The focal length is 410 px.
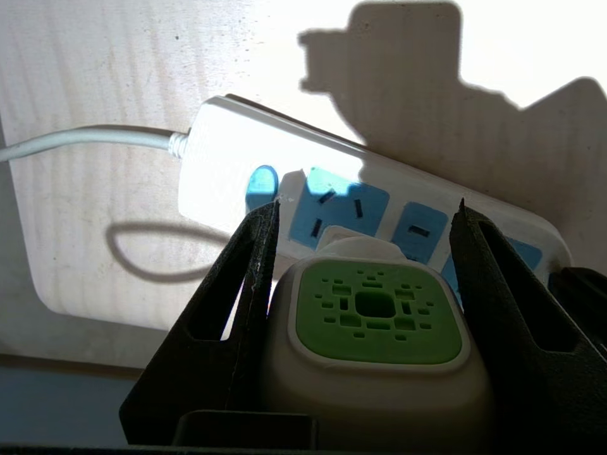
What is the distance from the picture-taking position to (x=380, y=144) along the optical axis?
199 mm

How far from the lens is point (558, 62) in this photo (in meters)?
0.175

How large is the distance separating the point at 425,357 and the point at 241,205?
129 mm

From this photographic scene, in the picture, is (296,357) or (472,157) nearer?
(296,357)

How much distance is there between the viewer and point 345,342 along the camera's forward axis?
0.078m

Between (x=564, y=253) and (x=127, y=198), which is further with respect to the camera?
(x=127, y=198)

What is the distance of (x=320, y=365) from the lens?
2.92 inches

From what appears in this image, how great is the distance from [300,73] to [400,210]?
0.081 metres

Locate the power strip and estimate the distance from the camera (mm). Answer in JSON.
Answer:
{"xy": [229, 151], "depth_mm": 184}

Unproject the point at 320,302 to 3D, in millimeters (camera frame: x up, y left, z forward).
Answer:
(-16, -4, 87)

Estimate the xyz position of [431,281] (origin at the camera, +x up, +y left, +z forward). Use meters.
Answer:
(-0.013, -0.030, 0.093)

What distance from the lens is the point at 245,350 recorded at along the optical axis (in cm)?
7.8

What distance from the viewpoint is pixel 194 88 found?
0.208m

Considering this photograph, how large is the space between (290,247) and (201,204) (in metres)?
0.045

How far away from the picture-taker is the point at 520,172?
192 millimetres

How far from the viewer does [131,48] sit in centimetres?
20.7

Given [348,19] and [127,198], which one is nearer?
[348,19]

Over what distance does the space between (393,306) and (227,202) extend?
0.120m
